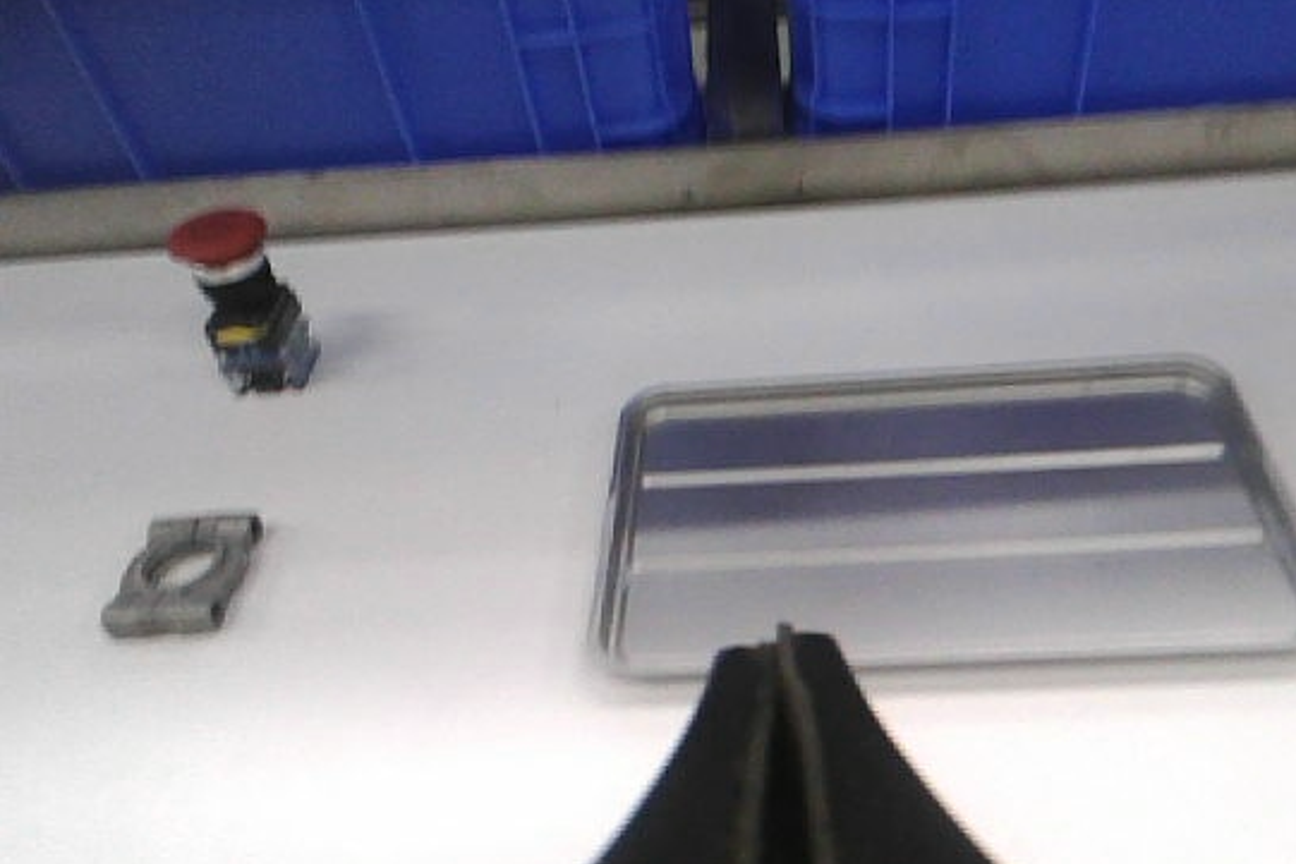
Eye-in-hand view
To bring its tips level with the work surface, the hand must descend 20.3 cm.
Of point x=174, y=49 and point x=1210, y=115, point x=174, y=49 is higher.
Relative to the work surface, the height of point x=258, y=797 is 0.0 cm.
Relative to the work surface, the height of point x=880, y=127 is 3.2 cm.
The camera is 30.1 cm above the work surface.
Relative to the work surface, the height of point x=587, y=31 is 9.6 cm.
